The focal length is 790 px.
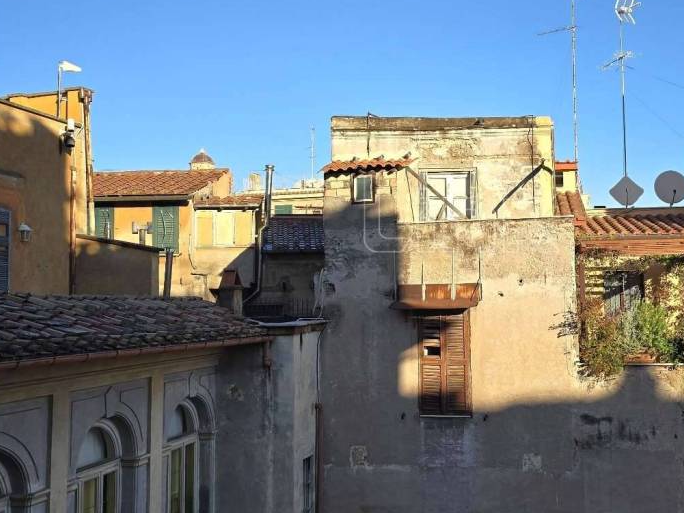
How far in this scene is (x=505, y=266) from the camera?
1363 centimetres

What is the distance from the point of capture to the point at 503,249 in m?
13.7

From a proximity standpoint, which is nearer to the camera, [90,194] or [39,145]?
[39,145]

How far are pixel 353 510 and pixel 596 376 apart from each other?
16.1ft

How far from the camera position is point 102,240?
16.6 meters

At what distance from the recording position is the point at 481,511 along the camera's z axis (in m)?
13.5

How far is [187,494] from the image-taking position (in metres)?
12.2

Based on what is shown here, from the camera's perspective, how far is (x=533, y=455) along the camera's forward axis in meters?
13.3

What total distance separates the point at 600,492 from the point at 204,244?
52.0 feet

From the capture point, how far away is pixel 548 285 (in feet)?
43.8

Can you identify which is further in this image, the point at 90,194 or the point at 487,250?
the point at 90,194

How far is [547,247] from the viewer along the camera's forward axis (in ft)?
43.9

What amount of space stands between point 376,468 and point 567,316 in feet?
14.2

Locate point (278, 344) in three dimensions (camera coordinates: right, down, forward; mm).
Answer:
(-946, 1387, 12879)

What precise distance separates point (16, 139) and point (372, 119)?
21.5 feet

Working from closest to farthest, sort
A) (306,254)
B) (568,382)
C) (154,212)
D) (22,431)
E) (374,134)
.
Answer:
1. (22,431)
2. (568,382)
3. (374,134)
4. (306,254)
5. (154,212)

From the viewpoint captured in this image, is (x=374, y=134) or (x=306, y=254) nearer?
(x=374, y=134)

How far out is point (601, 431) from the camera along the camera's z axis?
1290 cm

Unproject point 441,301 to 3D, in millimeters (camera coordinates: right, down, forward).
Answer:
(1749, 772, 13493)

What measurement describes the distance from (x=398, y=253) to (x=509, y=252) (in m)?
2.03

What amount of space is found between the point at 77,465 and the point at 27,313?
2043 mm

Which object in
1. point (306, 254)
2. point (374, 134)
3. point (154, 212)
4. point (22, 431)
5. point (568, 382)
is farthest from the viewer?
point (154, 212)

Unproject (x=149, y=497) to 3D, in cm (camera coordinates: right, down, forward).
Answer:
(-236, 304, 1060)
